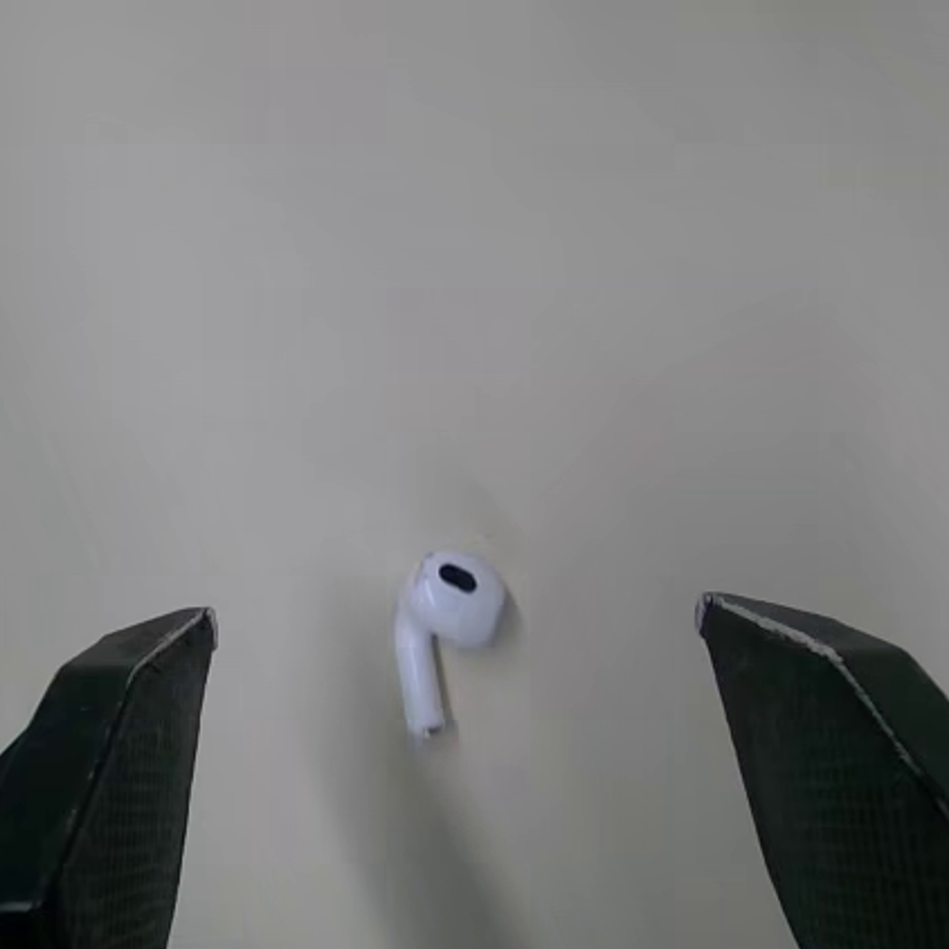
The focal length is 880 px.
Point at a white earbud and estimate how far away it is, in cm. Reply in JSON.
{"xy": [455, 597], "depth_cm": 14.0}
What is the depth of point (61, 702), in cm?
7.3
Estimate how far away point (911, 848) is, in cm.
6.3
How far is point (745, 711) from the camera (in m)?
0.092
